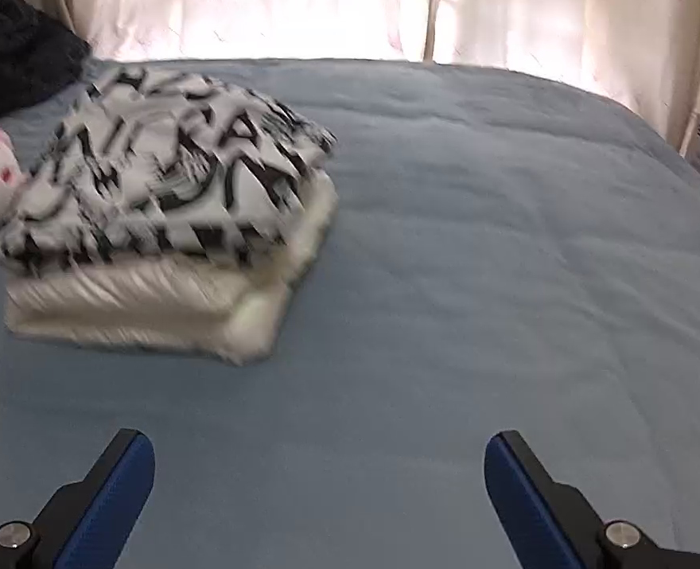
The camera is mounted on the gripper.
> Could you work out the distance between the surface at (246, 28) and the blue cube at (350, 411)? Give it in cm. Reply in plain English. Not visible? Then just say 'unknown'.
unknown
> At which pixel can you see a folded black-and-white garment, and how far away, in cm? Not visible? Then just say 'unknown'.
(175, 176), 46 cm
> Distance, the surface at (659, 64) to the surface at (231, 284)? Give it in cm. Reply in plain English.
They're about 158 cm apart.
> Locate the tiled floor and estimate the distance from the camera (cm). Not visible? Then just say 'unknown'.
unknown
